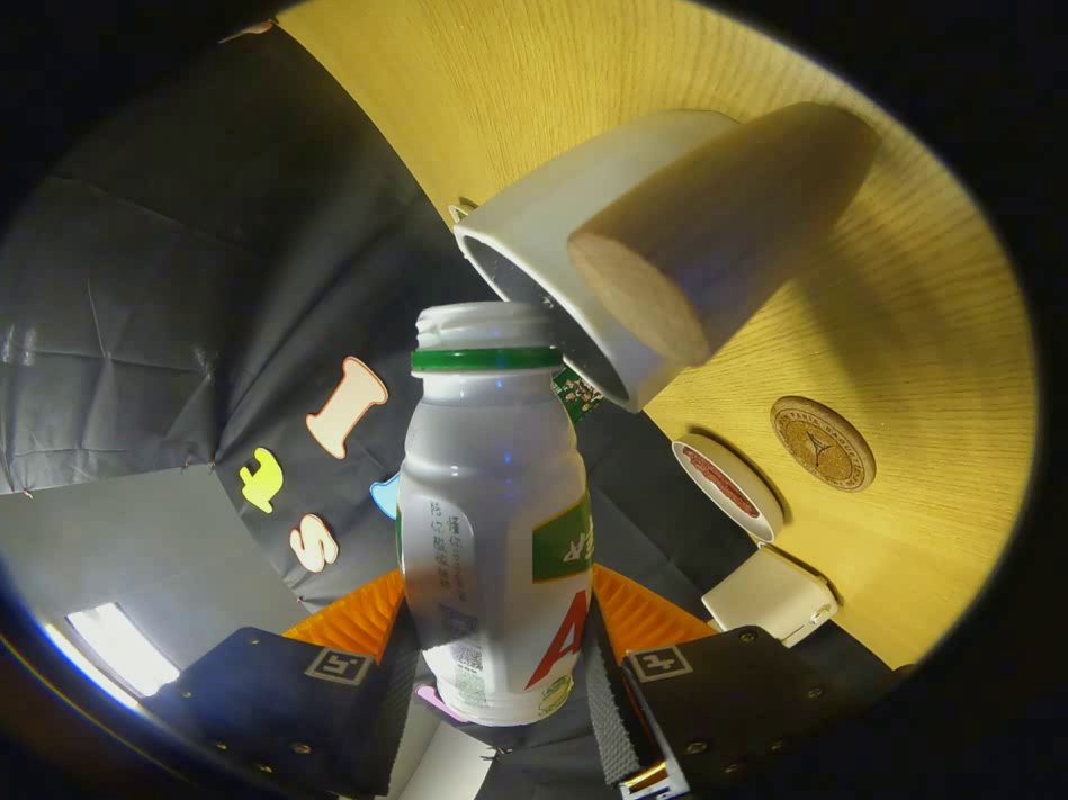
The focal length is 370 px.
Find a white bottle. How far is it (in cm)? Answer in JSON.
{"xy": [492, 518], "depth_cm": 8.0}
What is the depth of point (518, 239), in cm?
6.4
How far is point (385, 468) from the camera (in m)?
0.888
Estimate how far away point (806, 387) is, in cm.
14.3
